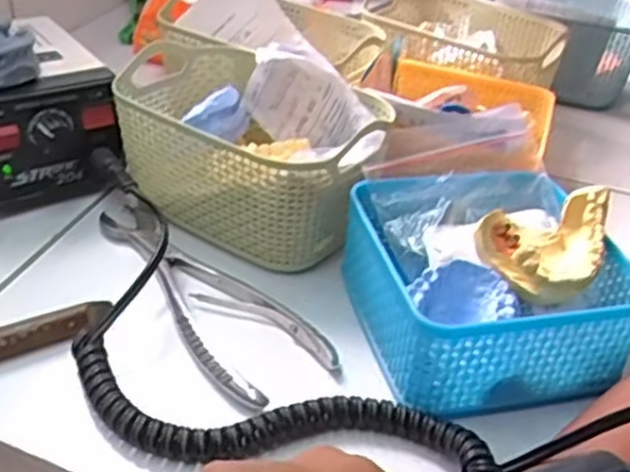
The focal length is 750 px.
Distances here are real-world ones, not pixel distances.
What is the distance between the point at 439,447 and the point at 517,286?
95 mm

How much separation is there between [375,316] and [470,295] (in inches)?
2.07

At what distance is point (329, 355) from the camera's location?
0.394 metres

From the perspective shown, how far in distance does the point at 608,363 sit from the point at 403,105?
0.664 feet

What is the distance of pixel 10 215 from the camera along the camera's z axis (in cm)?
48.3

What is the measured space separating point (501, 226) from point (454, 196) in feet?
0.134

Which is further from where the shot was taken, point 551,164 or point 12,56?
point 551,164

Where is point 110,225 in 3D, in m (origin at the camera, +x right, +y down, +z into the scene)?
(-0.130, -0.007, 0.481)

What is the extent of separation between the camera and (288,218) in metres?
0.428

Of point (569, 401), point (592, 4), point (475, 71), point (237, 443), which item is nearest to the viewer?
point (237, 443)

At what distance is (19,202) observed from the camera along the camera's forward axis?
1.588 feet

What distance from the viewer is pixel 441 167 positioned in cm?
44.0

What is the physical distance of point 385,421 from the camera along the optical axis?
1.183 ft

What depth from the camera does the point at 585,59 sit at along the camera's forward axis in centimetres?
69.7

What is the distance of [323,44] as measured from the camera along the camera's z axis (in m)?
0.642

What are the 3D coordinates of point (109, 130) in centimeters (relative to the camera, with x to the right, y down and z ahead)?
(-13.3, -6.8, 48.8)

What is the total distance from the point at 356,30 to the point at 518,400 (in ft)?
1.169

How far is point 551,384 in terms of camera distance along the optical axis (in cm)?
38.0

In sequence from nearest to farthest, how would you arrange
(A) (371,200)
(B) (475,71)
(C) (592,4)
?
(A) (371,200) < (B) (475,71) < (C) (592,4)

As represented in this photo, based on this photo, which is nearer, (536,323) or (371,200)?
(536,323)

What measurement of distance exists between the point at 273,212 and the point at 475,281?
0.119 metres

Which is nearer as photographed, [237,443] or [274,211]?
[237,443]

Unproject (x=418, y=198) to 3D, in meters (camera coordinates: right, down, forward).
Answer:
(0.060, -0.021, 0.431)
